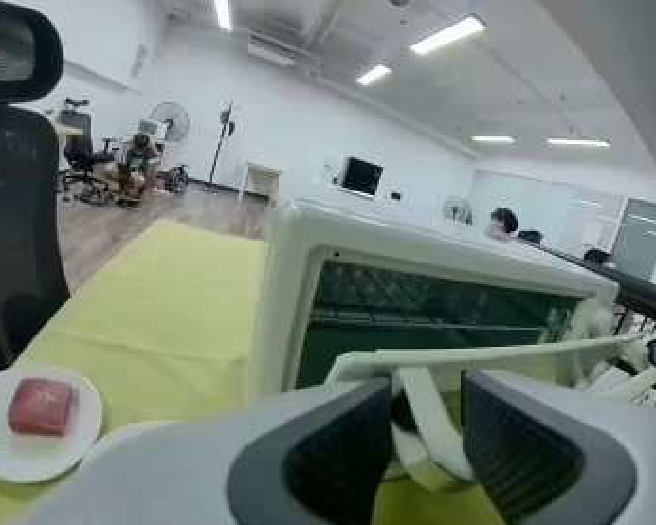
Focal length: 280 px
Q1. How far back from the lens is the point at x=224, y=347? Tell me briefly.
A1. Somewhere near 0.46 m.

Q2. Range to the point at x=469, y=260? Tell me briefly.
A2. Somewhere near 0.19 m.

Q3. Please report how much more distance separates the camera from the point at x=323, y=95 than from the point at x=510, y=152. Answer in a sentence.
A3. My estimate is 0.72 m.

Q4. Please determine how far apart the point at x=181, y=268 and the point at x=469, y=260 are. Tell me briefly.
A4. Estimated: 0.65 m.

Q5. Does the gap between the lens and the point at x=323, y=55 exceed 10 m?
A5. No.

Q6. Which is the closer of the two, the point at x=338, y=88 or the point at x=181, y=268? Tell me briefly.
A6. Looks like the point at x=181, y=268.

